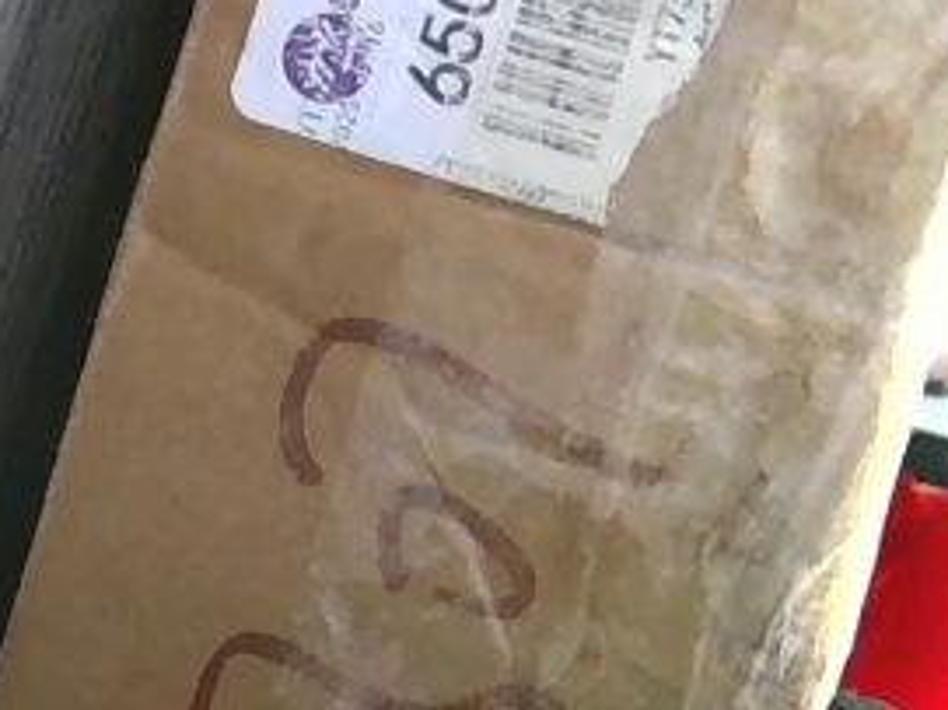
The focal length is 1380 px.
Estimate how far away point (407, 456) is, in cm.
12.0
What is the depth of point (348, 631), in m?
0.119
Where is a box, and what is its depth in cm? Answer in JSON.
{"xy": [442, 596], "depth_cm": 11.9}
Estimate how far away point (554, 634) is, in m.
0.119
